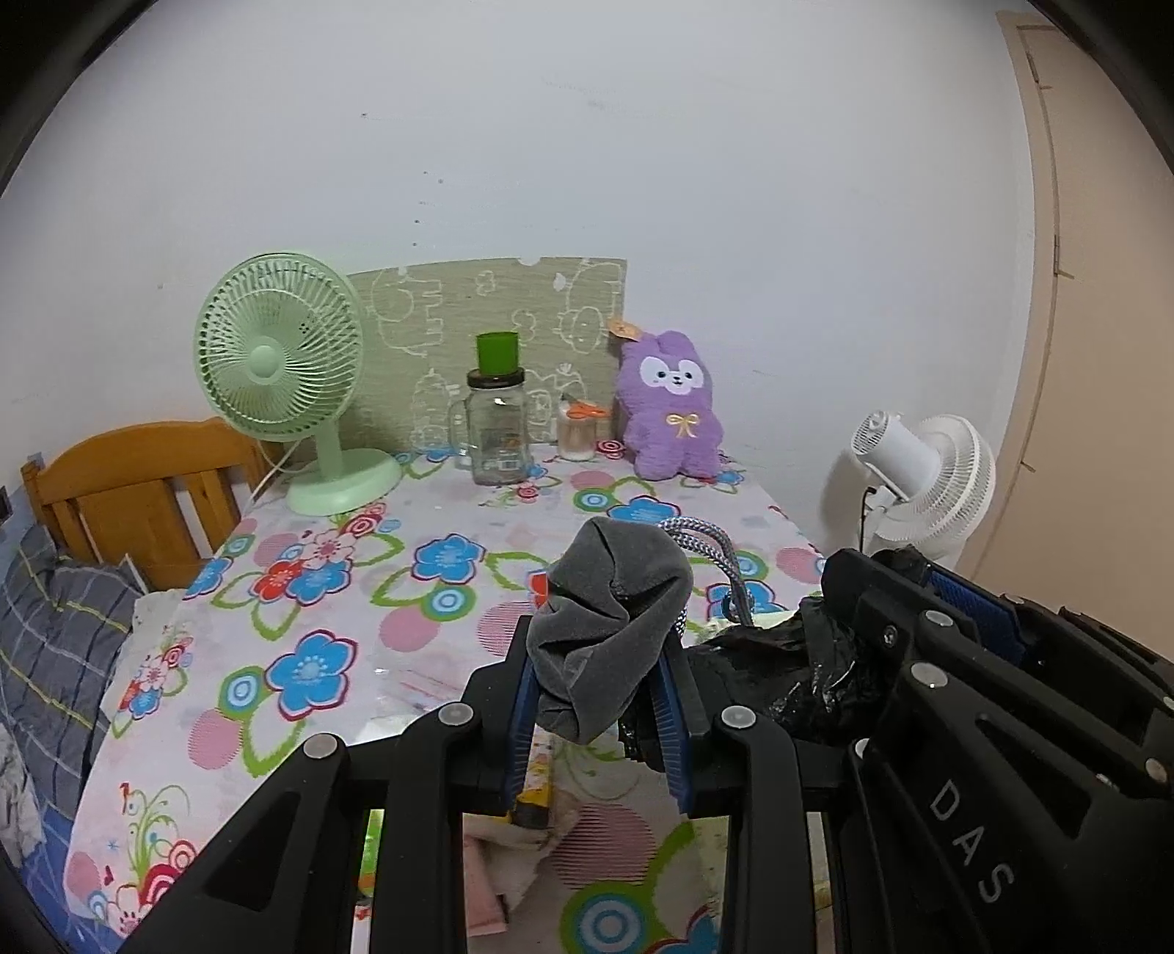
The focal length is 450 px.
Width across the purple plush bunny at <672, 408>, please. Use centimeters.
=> 11.6
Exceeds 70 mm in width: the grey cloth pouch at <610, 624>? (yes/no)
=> no
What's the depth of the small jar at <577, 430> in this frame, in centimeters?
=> 60.6
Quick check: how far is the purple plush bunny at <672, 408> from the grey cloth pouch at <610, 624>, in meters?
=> 0.502
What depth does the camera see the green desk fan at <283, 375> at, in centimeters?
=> 36.4
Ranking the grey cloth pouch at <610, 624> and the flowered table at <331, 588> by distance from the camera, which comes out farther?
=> flowered table
